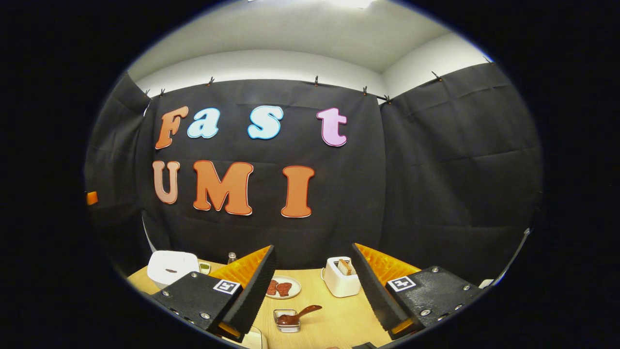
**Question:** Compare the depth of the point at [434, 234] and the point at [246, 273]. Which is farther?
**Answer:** The point at [434, 234]

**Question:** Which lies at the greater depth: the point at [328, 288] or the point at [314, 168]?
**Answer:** The point at [314, 168]

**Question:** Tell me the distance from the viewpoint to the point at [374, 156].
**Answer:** Around 0.889 m

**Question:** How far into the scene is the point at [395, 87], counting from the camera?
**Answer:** Around 1.278 m

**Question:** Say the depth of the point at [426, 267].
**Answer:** Around 0.478 m

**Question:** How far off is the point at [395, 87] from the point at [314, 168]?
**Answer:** Around 1.514 m

